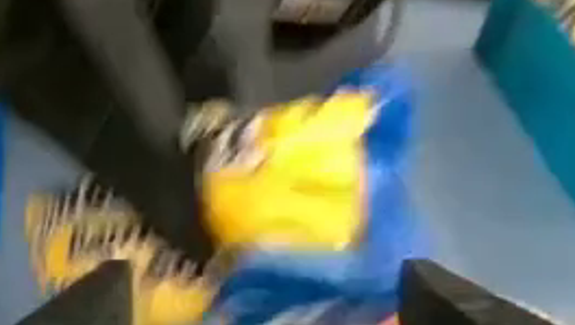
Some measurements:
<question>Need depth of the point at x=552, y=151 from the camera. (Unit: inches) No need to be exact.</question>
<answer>17 in</answer>
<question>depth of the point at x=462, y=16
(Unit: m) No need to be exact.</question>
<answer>0.54 m</answer>
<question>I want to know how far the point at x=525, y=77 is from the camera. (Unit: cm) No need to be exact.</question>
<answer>46 cm</answer>
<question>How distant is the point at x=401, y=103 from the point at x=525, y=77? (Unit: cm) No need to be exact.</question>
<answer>35 cm</answer>
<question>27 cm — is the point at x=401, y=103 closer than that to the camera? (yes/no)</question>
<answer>yes</answer>
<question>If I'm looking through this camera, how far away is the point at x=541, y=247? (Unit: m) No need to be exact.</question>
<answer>0.39 m</answer>
